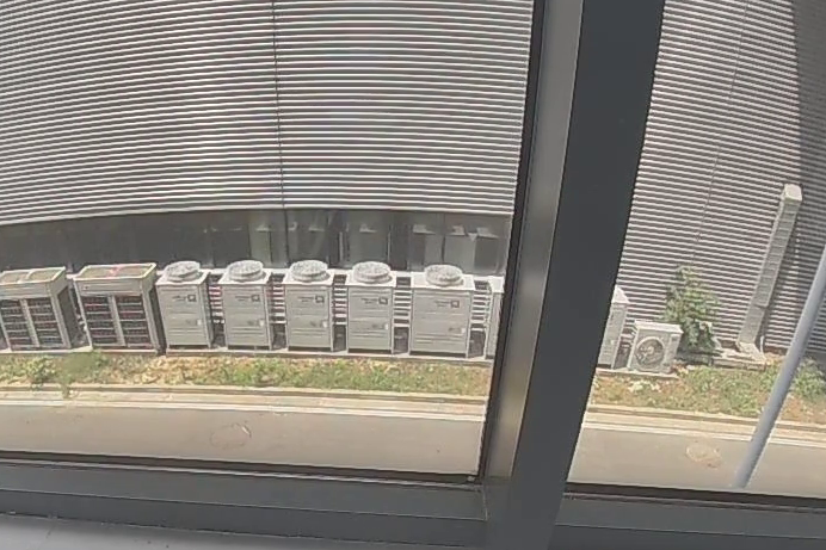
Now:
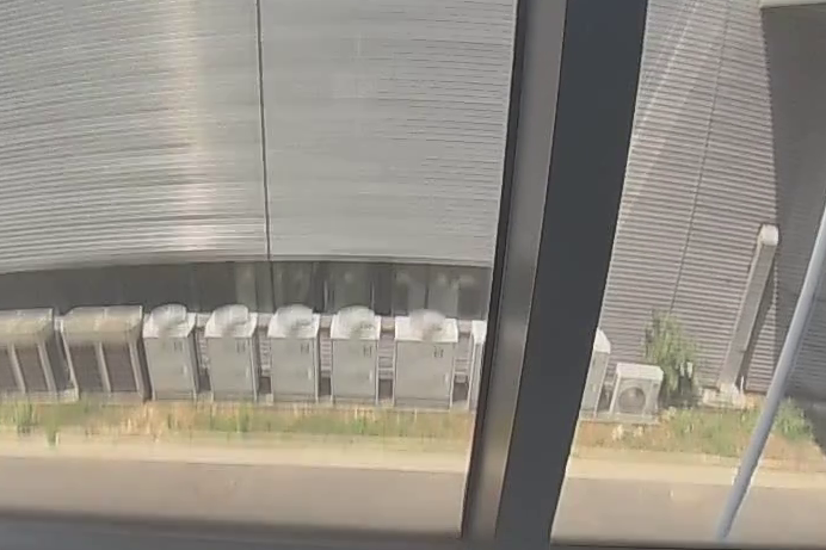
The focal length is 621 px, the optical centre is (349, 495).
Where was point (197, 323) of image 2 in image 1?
[211, 274]
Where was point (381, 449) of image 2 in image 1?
[396, 400]
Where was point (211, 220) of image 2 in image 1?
[224, 170]
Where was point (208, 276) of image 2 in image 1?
[221, 227]
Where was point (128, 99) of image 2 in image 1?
[140, 49]
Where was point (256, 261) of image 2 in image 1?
[269, 212]
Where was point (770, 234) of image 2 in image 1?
[793, 190]
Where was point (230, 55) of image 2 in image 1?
[244, 4]
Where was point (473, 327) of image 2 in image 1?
[490, 279]
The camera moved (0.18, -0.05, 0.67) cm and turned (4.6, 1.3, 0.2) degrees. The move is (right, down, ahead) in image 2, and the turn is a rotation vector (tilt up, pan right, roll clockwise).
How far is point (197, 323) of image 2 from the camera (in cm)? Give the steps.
In image 1: (211, 274)
Lens distortion: too large to triangulate
Depth by eye ≈ 69.8 cm
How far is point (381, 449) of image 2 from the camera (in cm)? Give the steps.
In image 1: (396, 400)
Lens distortion: small
Corrected for the turn = (396, 400) rotated by (-4.6, -1.3, -0.2) degrees = (381, 450)
Parallax in y = 450 − 449 = 1 px, too small to triangulate
Depth by eye ≈ 78.8 cm
